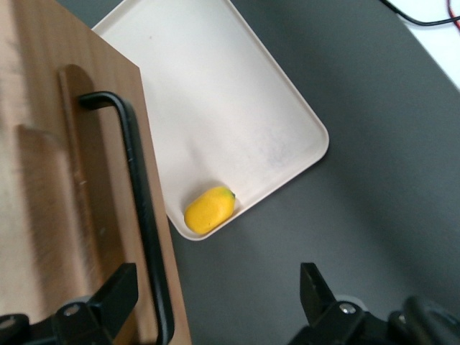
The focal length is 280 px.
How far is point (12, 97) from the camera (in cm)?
13.4
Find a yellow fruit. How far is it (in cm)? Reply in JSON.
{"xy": [210, 210], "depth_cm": 38.2}
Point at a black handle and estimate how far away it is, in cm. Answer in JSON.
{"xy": [93, 100], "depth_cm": 17.6}
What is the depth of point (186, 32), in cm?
42.8
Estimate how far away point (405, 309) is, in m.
0.092
